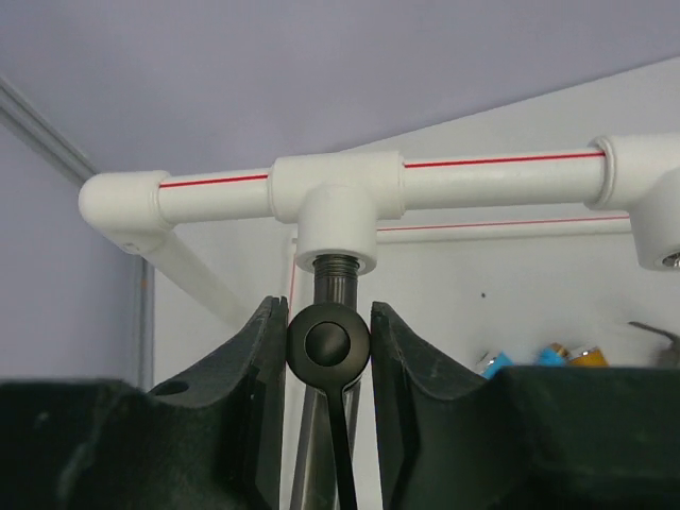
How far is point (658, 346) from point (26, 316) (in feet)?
2.423

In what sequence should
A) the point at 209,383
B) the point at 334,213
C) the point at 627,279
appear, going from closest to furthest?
1. the point at 209,383
2. the point at 334,213
3. the point at 627,279

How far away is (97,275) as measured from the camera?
1.990 feet

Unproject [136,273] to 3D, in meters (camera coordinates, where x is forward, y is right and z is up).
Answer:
(0.684, -0.337, -0.027)

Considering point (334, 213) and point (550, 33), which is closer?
point (334, 213)

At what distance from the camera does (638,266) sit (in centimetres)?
54.0

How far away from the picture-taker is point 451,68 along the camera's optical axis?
24.49 inches

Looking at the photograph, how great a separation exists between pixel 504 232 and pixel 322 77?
0.340 metres

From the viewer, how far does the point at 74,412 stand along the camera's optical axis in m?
0.032

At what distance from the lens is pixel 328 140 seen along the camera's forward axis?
702mm

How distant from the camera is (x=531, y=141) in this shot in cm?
65.8

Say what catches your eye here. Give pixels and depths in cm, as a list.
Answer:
- larger dark-grey faucet (336, 281): 17.8 cm

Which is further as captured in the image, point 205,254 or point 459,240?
point 205,254

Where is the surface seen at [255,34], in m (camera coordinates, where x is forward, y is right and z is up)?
(0.515, -0.106, 0.277)

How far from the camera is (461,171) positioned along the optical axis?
7.38 inches

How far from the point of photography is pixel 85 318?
1.848 ft

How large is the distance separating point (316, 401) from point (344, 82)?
1.850 feet

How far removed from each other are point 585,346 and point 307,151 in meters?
0.502
